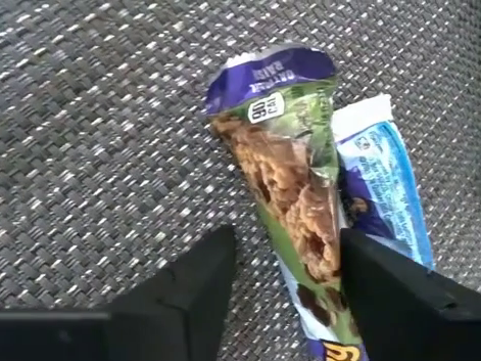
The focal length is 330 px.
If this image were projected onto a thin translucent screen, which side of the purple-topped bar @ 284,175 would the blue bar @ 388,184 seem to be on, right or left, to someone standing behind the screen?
left
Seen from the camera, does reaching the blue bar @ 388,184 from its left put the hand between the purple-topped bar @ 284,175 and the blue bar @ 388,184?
yes
